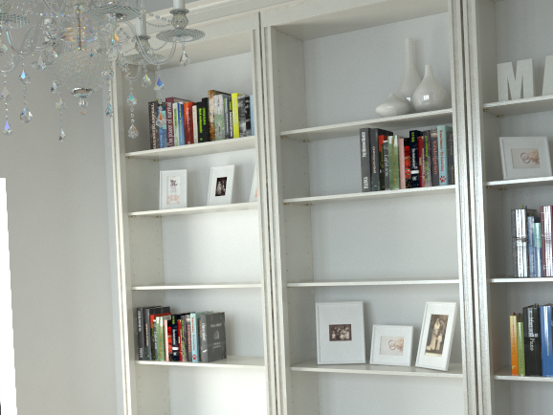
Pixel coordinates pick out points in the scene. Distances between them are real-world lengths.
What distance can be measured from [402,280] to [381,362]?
0.47 metres

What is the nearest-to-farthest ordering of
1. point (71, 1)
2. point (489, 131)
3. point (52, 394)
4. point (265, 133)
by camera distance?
1. point (71, 1)
2. point (489, 131)
3. point (265, 133)
4. point (52, 394)

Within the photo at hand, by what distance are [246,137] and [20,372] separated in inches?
68.1

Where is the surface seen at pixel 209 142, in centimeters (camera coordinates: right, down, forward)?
(-35, -33, 436)

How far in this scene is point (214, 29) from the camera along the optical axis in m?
4.30

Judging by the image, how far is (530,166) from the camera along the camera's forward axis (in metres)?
3.70

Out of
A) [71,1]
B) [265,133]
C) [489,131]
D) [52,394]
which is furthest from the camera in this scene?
[52,394]

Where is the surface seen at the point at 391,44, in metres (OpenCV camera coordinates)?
(0.55, -0.79, 4.25)

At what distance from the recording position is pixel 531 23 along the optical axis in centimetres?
392

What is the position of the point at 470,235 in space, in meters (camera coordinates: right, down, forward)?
(0.81, 0.12, 3.65)

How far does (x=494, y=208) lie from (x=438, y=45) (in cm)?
85

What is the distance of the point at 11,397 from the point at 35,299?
54cm

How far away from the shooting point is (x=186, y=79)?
191 inches

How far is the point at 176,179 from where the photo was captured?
469 cm

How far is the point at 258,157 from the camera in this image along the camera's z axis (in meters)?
4.16

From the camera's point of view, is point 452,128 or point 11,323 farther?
point 11,323

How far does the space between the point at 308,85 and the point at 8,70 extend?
8.07ft

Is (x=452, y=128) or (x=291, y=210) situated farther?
(x=291, y=210)

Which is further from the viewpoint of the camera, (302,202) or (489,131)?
(302,202)

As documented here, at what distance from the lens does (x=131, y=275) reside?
4639 mm

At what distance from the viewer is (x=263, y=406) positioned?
4.55 metres

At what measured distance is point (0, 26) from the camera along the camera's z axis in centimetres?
195

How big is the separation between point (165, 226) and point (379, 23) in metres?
1.65
